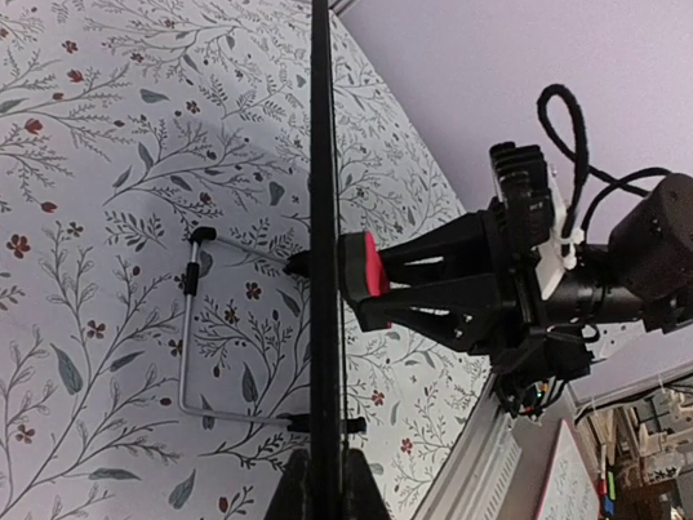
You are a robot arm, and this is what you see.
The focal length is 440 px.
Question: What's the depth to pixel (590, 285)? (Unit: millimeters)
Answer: 252 millimeters.

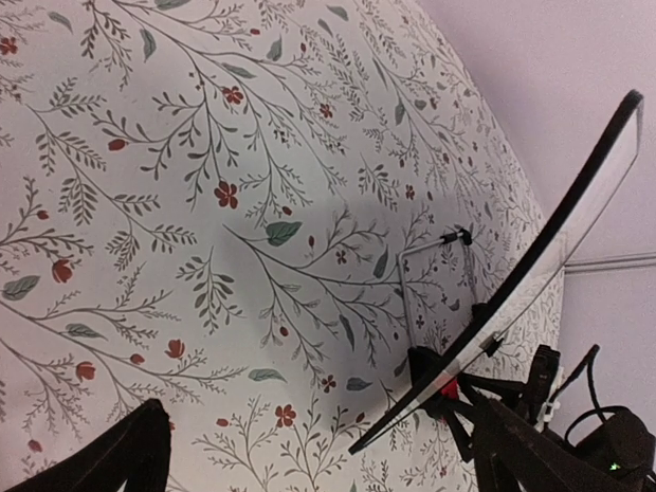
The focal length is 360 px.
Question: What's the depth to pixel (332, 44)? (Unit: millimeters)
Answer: 315 millimeters.

